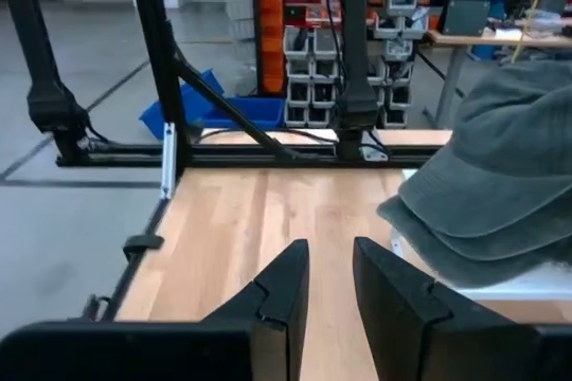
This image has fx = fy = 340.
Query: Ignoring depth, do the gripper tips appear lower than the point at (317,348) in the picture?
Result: no
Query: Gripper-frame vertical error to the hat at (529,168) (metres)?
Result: 0.03 meters down
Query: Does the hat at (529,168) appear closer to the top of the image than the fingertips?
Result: yes
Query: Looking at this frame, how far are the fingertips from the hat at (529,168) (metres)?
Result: 0.28 meters
